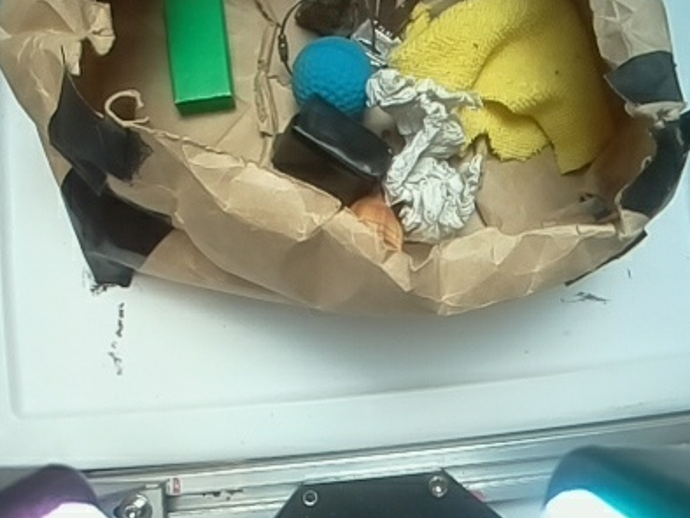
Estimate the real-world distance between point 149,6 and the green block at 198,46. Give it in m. 0.041
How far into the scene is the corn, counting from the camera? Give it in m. no corn in view
